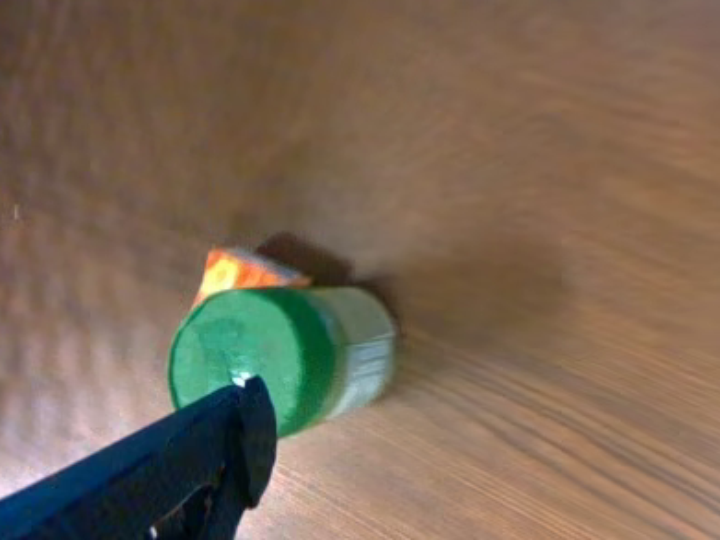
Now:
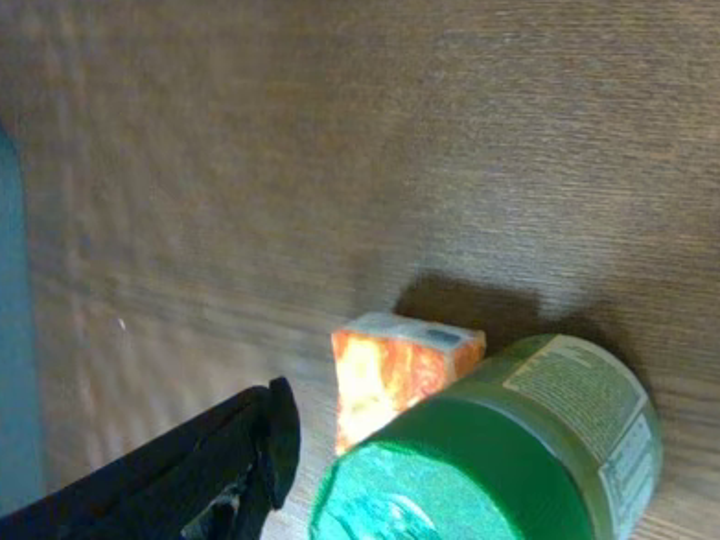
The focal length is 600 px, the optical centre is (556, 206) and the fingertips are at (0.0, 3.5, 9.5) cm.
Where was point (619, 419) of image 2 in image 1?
[372, 332]
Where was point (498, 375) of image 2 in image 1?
[312, 289]
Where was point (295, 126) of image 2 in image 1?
[226, 116]
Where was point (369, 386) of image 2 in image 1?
[224, 286]
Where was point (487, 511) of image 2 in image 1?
[286, 333]
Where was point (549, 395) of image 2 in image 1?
[336, 304]
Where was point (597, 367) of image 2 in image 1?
[370, 307]
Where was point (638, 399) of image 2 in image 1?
[387, 331]
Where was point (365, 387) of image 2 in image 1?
[221, 287]
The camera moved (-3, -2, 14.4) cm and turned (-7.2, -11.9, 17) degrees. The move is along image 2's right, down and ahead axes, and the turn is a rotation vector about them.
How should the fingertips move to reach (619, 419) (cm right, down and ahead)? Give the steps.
Same point in image 1: (372, 332)
Lens distortion: small
Without the rotation = (372, 332) rotated by (7.2, 11.9, -17) degrees = (534, 280)
Disparity in y = 280 - 419 = -139 px
Pixels from centre = 280 - 206 = 74 px
Depth = (focal length * move down - pixels from centre * move ahead) / disparity = (600 * (-2) - 74 * 14.4) / (-139) = (-1200 - 1065.6) / (-139) = -2265.6 / (-139) = 16.3 cm
Right of the camera = (x - centre x) * depth / focal length = (619 - 556) * 16.3 / 600 = 1.7 cm
Down from the camera = (y - centre y) * depth / focal length = (419 - 206) * 16.3 / 600 = 5.8 cm
Offset = (right, down, depth) - fingertips = (1.7, 5.8, 16.3) - (0.0, 3.5, 9.5) = (1.7, 2.3, 6.8) cm
Would the fingertips close on that exact spot? no
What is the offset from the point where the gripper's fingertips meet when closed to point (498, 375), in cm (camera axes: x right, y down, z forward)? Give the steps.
Same point in image 1: (312, 289)
Lens distortion: small
Without the rotation = (312, 289) rotated by (7.2, 11.9, -17) degrees = (470, 257)
Disparity in y = 257 - 375 = -118 px
Pixels from centre = 257 - 206 = 51 px
Depth = (focal length * move down - pixels from centre * move ahead) / disparity = (600 * (-2) - 51 * 14.4) / (-118) = (-1200 - 734.4) / (-118) = -1934.4 / (-118) = 16.4 cm
Right of the camera = (x - centre x) * depth / focal length = (498 - 556) * 16.4 / 600 = -1.6 cm
Down from the camera = (y - centre y) * depth / focal length = (375 - 206) * 16.4 / 600 = 4.6 cm
Offset = (right, down, depth) - fingertips = (-1.6, 4.6, 16.4) - (0.0, 3.5, 9.5) = (-1.6, 1.1, 6.9) cm
Would the fingertips close on that exact spot? no
